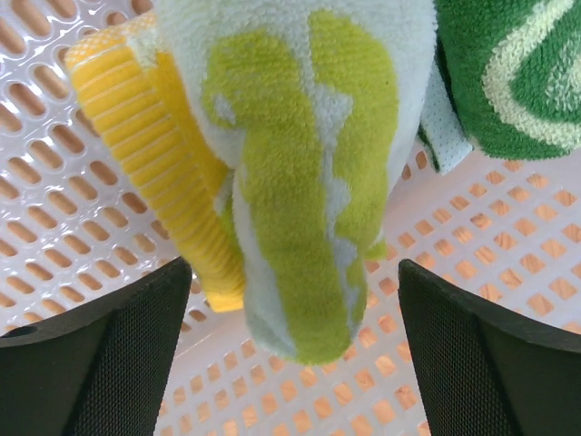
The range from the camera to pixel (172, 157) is 10.5 cm.
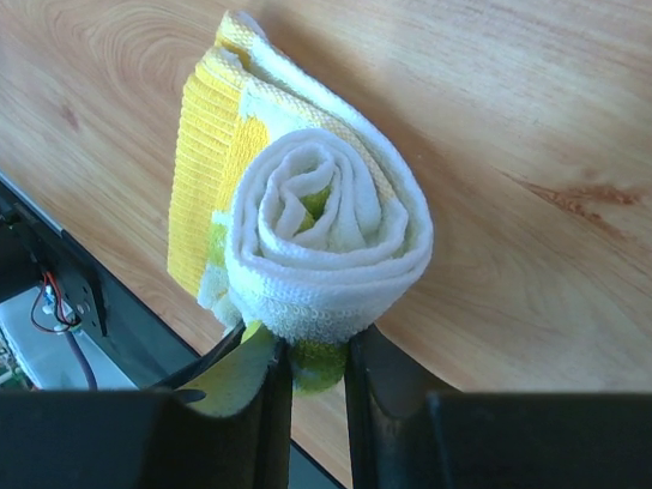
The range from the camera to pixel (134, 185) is 24.4 cm.
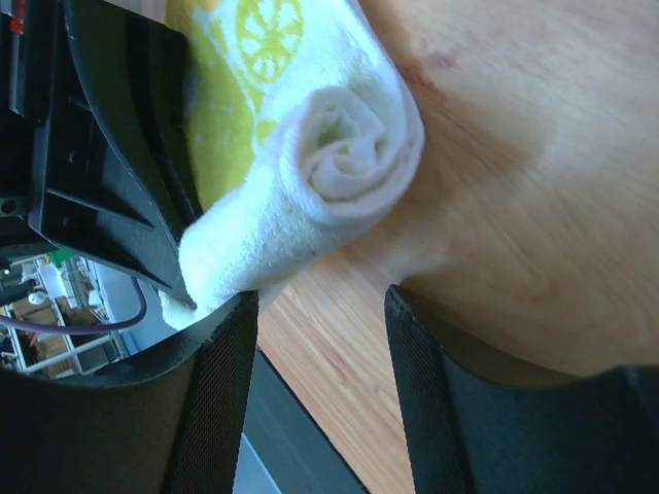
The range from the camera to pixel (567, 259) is 9.6 cm.
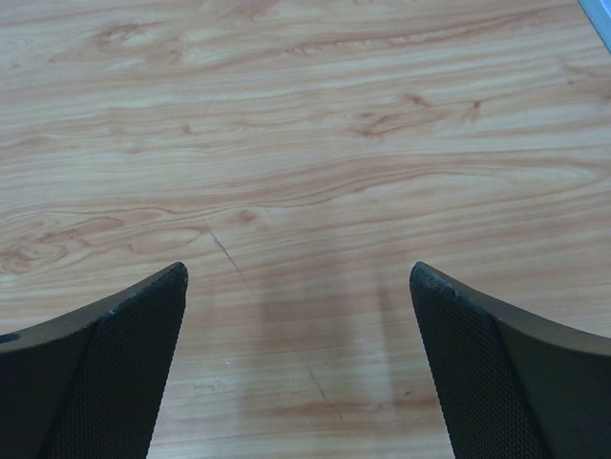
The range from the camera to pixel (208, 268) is 21.5 cm.
